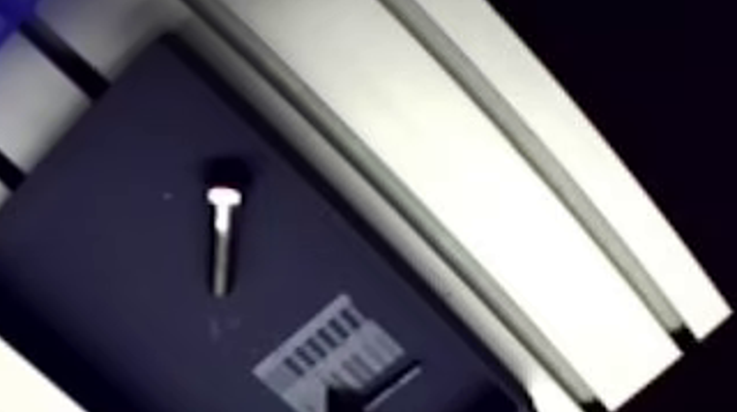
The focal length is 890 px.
> Give the depth of the dark tray seen at (84, 288) relative to the camera. Give it in centimeters. Roughly is fine. Don't use digits.
Thirty-three centimetres
> Would you say the surface at (599, 222) is behind the surface at (719, 344), depth-wise, from the camera's view? (Y/N)
N
> Tell me the distance between the dark tray seen at (84, 288) and the white label seen at (328, 351). Give it in centimeters. Roughly is fine. Don't use digits.
Ten centimetres
> distance camera the white label seen at (328, 351)
Give it in centimeters. Roughly is fine. Don't use digits.
Thirty-five centimetres
> Depth reading at the surface at (125, 304), in centimeters? Roughly is fine. Don't use digits.
Thirty-four centimetres
